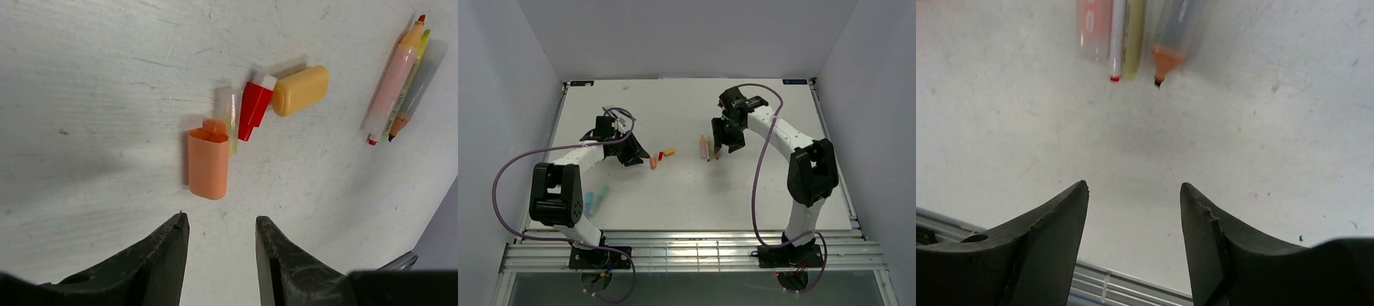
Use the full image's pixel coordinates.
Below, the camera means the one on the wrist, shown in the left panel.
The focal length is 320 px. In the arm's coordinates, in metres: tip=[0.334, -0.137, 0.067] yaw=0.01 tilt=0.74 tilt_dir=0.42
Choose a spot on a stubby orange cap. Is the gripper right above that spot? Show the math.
Stubby orange cap: pixel (208, 163)
Spot straight below the gripper: (163, 174)
Error right in the image ≈ 0.019 m
Error up in the image ≈ 0.009 m
Image right, in the arm's axes = (cos(yaw), sin(yaw)) = (cos(0.01), sin(0.01)) = (1.000, 0.010)
Image up, in the arm's axes = (-sin(yaw), cos(yaw)) = (-0.010, 1.000)
Move = error right × image right + error up × image up = 0.019 × (1.000, 0.010) + 0.009 × (-0.010, 1.000) = (0.019, 0.009) m
Target = tip + move = (0.334, -0.137) + (0.019, 0.009) = (0.353, -0.128) m
Distance to move = √(0.019² + 0.009²) = 0.021 m
Lined up (within 0.02 m)? 0.021 ≥ 0.02, so no
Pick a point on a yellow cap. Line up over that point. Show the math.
Yellow cap: pixel (300, 90)
Spot straight below the gripper: (163, 174)
Error right in the image ≈ 0.087 m
Error up in the image ≈ 0.036 m
Image right, in the arm's axes = (cos(yaw), sin(yaw)) = (cos(0.01), sin(0.01)) = (1.000, 0.010)
Image up, in the arm's axes = (-sin(yaw), cos(yaw)) = (-0.010, 1.000)
Move = error right × image right + error up × image up = 0.087 × (1.000, 0.010) + 0.036 × (-0.010, 1.000) = (0.087, 0.037) m
Target = tip + move = (0.334, -0.137) + (0.087, 0.037) = (0.421, -0.100) m
Distance to move = √(0.087² + 0.037²) = 0.095 m
Lined up before moving (within 0.02 m)? 0.095 ≥ 0.02, so no
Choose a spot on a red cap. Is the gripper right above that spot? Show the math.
Red cap: pixel (253, 110)
Spot straight below the gripper: (163, 174)
Error right in the image ≈ 0.056 m
Error up in the image ≈ 0.028 m
Image right, in the arm's axes = (cos(yaw), sin(yaw)) = (cos(0.01), sin(0.01)) = (1.000, 0.010)
Image up, in the arm's axes = (-sin(yaw), cos(yaw)) = (-0.010, 1.000)
Move = error right × image right + error up × image up = 0.056 × (1.000, 0.010) + 0.028 × (-0.010, 1.000) = (0.056, 0.029) m
Target = tip + move = (0.334, -0.137) + (0.056, 0.029) = (0.390, -0.108) m
Distance to move = √(0.056² + 0.029²) = 0.063 m
Lined up (within 0.02 m)? 0.063 ≥ 0.02, so no
